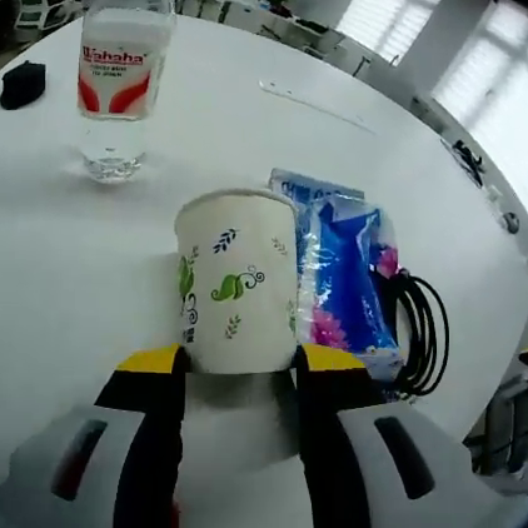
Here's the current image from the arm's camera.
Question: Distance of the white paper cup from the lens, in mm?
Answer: 104

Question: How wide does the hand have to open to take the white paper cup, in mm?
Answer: 53

